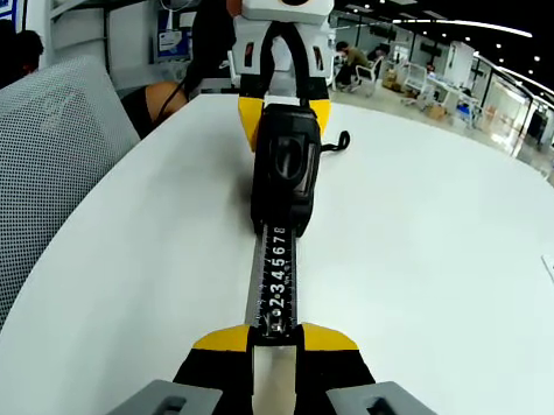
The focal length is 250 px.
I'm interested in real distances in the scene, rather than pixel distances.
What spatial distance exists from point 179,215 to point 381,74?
511.5 centimetres

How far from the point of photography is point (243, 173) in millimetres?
254

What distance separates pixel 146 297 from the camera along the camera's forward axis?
0.134 m

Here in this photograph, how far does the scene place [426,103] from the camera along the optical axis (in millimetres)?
3316

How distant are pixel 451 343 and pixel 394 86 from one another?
15.990 feet

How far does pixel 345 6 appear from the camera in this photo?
3807 millimetres

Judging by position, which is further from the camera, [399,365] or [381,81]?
[381,81]

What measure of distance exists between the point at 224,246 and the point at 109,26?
7.375 feet

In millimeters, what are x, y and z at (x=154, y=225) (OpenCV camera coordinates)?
(-99, 15, 183)

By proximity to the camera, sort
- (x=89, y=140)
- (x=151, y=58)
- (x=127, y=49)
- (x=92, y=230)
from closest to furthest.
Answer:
1. (x=92, y=230)
2. (x=89, y=140)
3. (x=127, y=49)
4. (x=151, y=58)

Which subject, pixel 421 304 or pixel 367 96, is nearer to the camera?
pixel 421 304

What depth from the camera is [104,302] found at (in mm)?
124

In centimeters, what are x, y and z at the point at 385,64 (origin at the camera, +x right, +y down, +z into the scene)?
(215.9, -282.9, 396.7)

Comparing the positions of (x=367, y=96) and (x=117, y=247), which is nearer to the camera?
(x=117, y=247)

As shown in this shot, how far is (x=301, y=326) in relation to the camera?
4.11 inches

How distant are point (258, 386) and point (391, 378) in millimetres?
77

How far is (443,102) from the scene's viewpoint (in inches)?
123.45

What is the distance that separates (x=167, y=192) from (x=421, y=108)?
14.351ft

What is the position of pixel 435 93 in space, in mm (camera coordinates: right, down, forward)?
(2708, -1928, 3248)

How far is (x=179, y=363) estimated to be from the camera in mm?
107

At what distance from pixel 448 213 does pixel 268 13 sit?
277mm

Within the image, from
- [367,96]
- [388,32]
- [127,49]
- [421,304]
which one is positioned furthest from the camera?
[388,32]

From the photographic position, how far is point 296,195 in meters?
0.170
